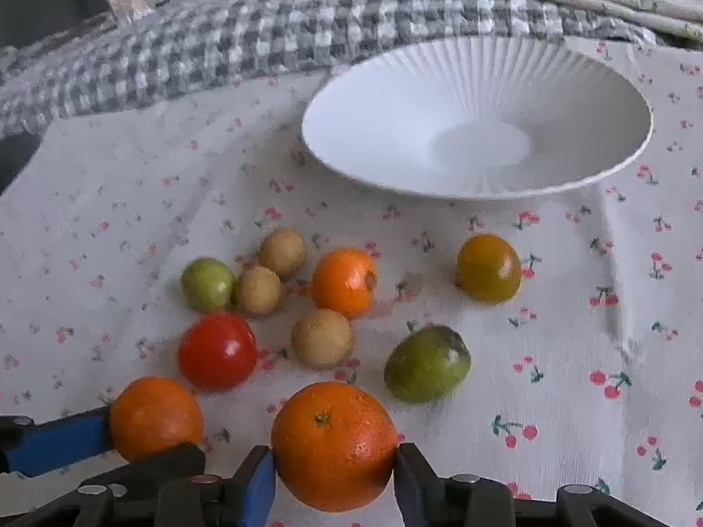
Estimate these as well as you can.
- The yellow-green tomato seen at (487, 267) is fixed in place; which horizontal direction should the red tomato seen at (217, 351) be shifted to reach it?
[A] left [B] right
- B
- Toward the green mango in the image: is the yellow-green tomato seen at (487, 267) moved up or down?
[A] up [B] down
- B
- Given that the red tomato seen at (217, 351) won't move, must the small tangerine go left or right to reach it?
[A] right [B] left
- B
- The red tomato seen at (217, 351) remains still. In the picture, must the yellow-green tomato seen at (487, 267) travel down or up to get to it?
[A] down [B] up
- A
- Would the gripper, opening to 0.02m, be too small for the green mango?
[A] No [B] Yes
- B
